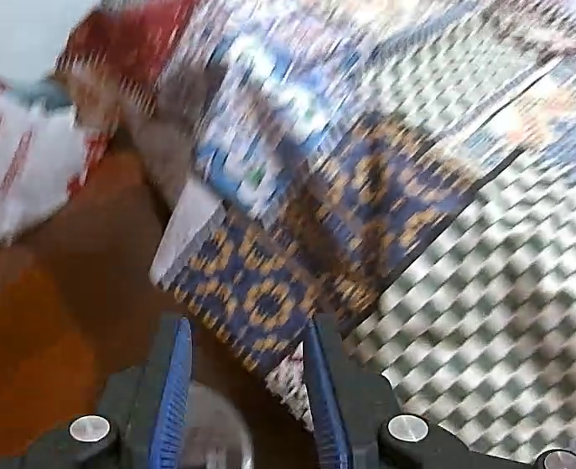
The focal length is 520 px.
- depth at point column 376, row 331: 37.7 cm
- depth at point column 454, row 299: 35.9 cm
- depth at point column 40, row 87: 105.0 cm
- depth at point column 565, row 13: 61.2 cm
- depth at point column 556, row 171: 38.9 cm
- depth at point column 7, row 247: 92.1 cm
